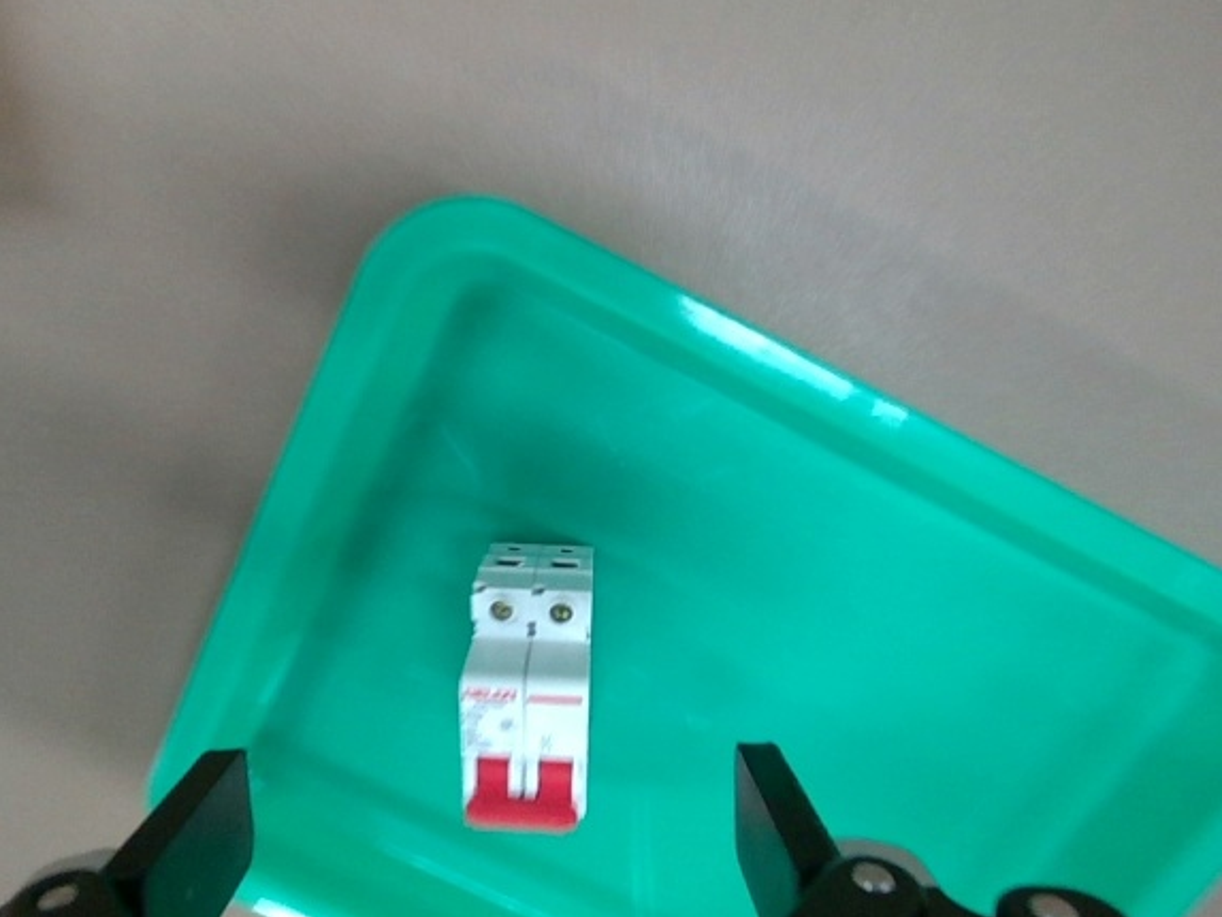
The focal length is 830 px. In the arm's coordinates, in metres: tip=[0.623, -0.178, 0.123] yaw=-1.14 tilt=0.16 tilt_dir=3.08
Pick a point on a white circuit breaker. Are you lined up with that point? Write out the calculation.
White circuit breaker: pixel (525, 679)
Spot straight below the gripper: (528, 593)
Gap right in the picture: about 0.001 m
Gap up in the picture: about -0.016 m
Picture right, in the arm's axes = (cos(yaw), sin(yaw)) = (cos(-1.14), sin(-1.14)) = (0.418, -0.909)
Picture up, in the arm's axes = (-sin(yaw), cos(yaw)) = (0.909, 0.418)
Move = gap right * picture right + gap up * picture up = 0.001 * (0.418, -0.909) + (-0.016) * (0.909, 0.418) = (-0.014, -0.008) m
New position = tip + move = (0.623, -0.178) + (-0.014, -0.008) = (0.609, -0.186) m
Distance to move = sqrt((-0.014)^2 + (-0.008)^2) = 0.016 m
Lined up (within 0.02 m)? 0.016 < 0.02, so yes
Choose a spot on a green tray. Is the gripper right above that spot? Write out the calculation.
Green tray: pixel (979, 664)
Spot straight below the gripper: (528, 593)
Gap right in the picture: about 0.154 m
Gap up in the picture: about -0.042 m
Picture right, in the arm's axes = (cos(yaw), sin(yaw)) = (cos(-1.14), sin(-1.14)) = (0.418, -0.909)
Picture up, in the arm's axes = (-sin(yaw), cos(yaw)) = (0.909, 0.418)
Move = gap right * picture right + gap up * picture up = 0.154 * (0.418, -0.909) + (-0.042) * (0.909, 0.418) = (0.026, -0.158) m
New position = tip + move = (0.623, -0.178) + (0.026, -0.158) = (0.649, -0.336) m
Distance to move = sqrt(0.026^2 + (-0.158)^2) = 0.160 m
Lined up (within 0.02 m)? 0.160 >= 0.02, so no
